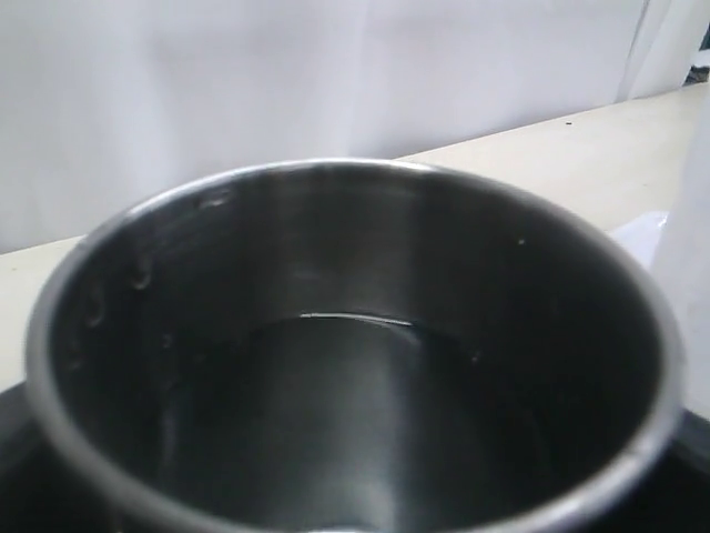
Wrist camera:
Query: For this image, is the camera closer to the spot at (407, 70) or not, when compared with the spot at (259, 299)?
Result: no
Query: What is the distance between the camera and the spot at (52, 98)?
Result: 12.9 inches
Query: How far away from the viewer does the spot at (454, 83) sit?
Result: 21.6 inches
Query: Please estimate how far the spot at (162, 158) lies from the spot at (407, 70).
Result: 9.4 inches
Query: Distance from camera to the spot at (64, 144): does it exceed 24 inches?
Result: no
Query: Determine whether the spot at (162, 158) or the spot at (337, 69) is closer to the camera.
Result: the spot at (162, 158)
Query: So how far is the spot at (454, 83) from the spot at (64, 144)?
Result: 14.2 inches
